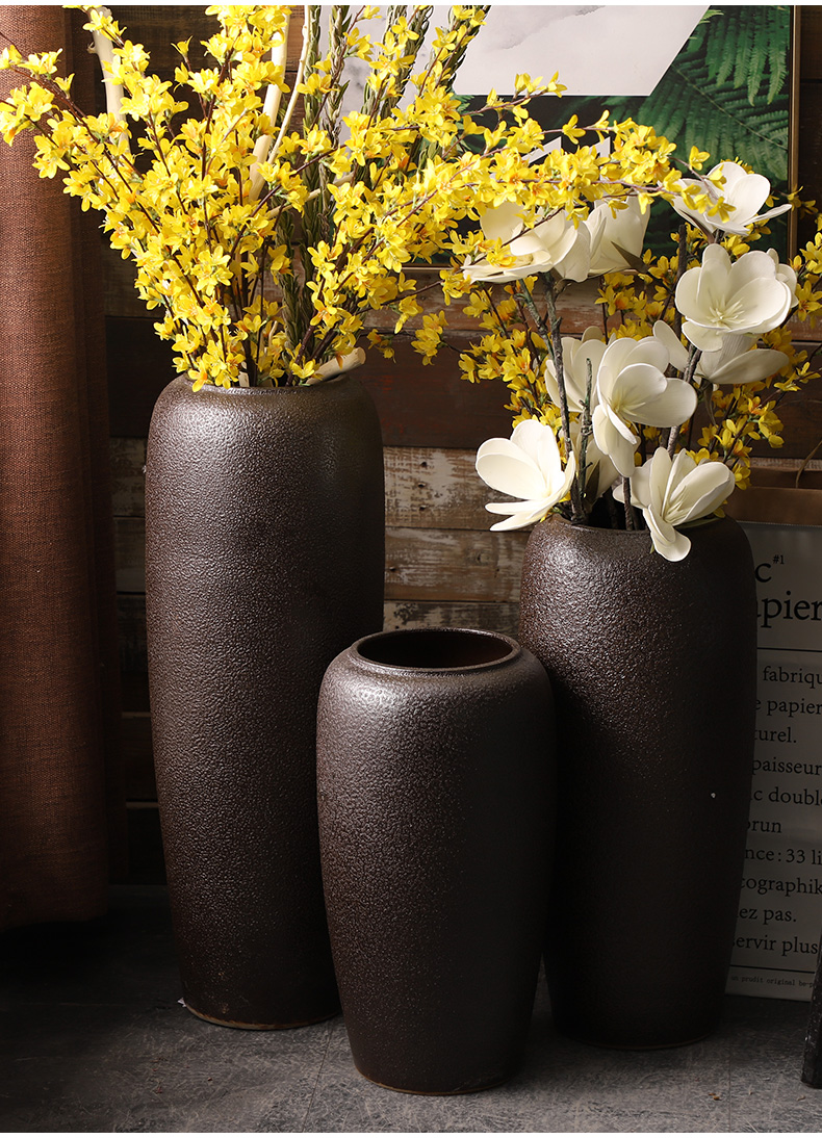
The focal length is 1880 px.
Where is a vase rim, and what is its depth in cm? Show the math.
Pixel: (623, 532)
Opposite edges: (534, 527), (723, 520)
Apparent size = √((723 − 534)² + (527 − 520)²) = 189 px
Real size ≈ 17.4 cm
Distance from the camera = focal length × real size / apparent size = 1880 × 17.4 / 189 = 173.1 cm
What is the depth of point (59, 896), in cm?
191.6
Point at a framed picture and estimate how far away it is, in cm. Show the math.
Pixel: (661, 80)
Opposite edges: (480, 35), (790, 110)
Apparent size = √((790 − 480)² + (110 − 35)²) = 319 px
Real size ≈ 32.5 cm
Distance from the camera = focal length × real size / apparent size = 1880 × 32.5 / 319 = 191.5 cm
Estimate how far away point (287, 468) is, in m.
1.706
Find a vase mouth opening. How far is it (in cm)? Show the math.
Pixel: (436, 649)
Opposite edges: (353, 649), (519, 649)
Apparent size = 519 − 353 = 166 px
Real size ≈ 15.6 cm
Distance from the camera = focal length × real size / apparent size = 1880 × 15.6 / 166 = 176.7 cm
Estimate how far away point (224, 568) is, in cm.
172.1
